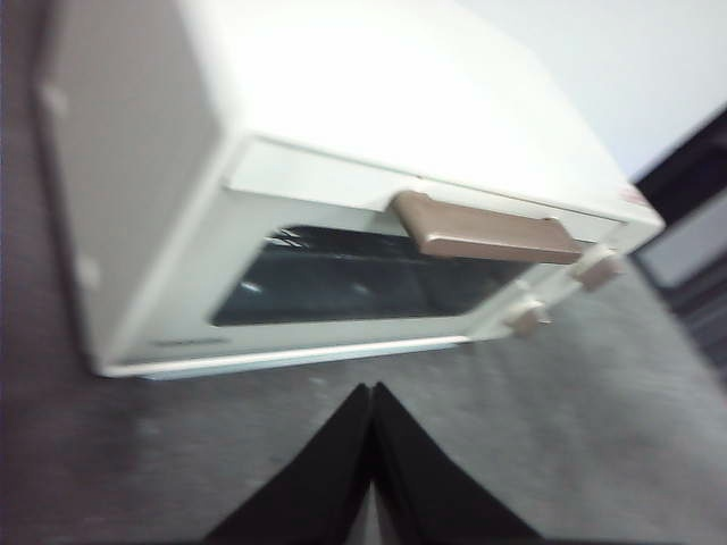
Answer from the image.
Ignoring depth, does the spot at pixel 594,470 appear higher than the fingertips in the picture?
no
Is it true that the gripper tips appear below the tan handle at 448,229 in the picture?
yes
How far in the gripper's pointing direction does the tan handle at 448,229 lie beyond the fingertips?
10.5 centimeters
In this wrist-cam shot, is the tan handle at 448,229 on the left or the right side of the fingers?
right
